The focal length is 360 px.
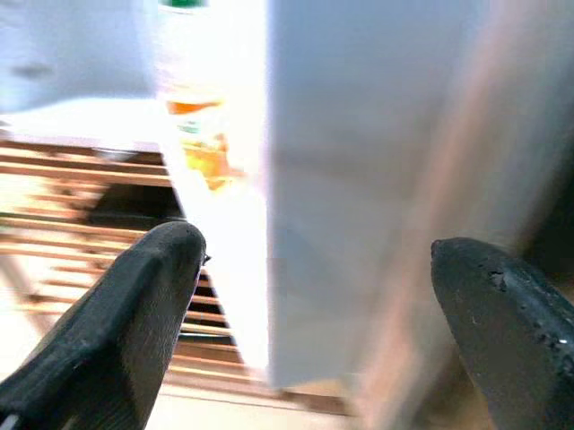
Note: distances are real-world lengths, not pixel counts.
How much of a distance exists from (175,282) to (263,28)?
0.218 ft

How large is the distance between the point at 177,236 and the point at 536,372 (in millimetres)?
78

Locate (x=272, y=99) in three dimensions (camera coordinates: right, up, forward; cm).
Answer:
(-0.5, 3.2, 10.4)

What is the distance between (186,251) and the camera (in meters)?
0.089

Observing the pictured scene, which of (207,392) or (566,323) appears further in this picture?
(207,392)

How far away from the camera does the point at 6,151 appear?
57.9cm

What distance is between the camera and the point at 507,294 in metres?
0.070

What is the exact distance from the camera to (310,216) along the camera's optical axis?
12.9 cm

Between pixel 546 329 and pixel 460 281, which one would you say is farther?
pixel 460 281

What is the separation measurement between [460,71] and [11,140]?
0.683 meters

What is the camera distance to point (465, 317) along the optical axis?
8.4 centimetres

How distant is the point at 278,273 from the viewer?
144mm

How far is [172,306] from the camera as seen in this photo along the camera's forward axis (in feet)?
0.260

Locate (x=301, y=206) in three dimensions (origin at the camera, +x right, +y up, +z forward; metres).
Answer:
(0.005, 0.002, 0.127)

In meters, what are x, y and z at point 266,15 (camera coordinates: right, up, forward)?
(-0.005, 0.049, 0.089)

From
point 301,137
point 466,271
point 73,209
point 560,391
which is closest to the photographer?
point 560,391

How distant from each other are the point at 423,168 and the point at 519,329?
0.214 ft

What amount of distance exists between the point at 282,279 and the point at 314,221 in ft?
0.101

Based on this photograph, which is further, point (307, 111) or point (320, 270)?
point (320, 270)

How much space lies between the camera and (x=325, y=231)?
0.134m

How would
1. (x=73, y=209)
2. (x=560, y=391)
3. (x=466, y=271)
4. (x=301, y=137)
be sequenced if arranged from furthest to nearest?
(x=73, y=209), (x=301, y=137), (x=466, y=271), (x=560, y=391)

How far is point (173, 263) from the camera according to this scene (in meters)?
0.079
